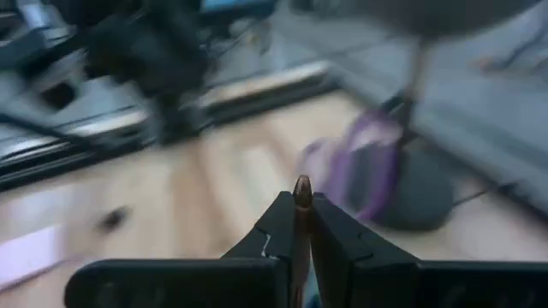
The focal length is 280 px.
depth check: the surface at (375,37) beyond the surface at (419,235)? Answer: Yes
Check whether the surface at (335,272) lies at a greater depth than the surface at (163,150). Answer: No
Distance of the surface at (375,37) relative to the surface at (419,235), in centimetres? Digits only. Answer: 381.6
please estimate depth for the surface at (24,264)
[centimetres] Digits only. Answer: 34.1
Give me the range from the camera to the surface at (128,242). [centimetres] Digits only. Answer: 36.3
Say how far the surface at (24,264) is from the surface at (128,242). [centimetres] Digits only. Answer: 12.1
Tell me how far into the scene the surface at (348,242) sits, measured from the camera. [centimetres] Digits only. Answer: 6.6
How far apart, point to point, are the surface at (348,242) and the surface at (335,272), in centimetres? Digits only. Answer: 1.0
